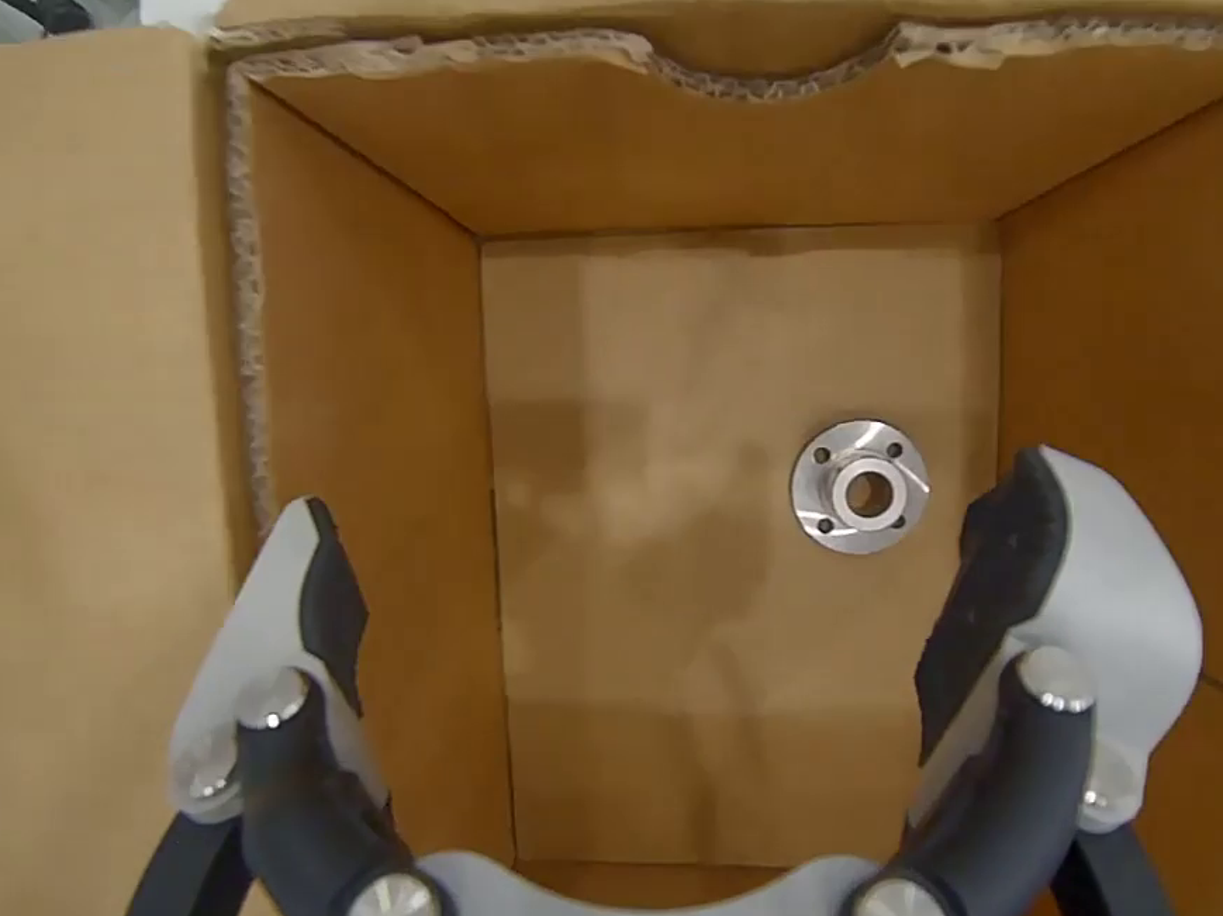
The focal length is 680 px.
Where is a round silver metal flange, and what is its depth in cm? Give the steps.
Position in the image: (862, 474)
Edge pixels: (801, 525), (915, 449)
Span in pixels = sqrt((915 - 801)**2 + (525 - 449)**2) = 137 px
Actual span ~ 5.6 cm
Depth = focal length * actual span / span in pixels = 680 * 5.6 / 137 = 27.8 cm
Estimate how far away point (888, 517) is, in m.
0.270
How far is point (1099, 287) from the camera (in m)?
0.204
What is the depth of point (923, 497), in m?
0.276
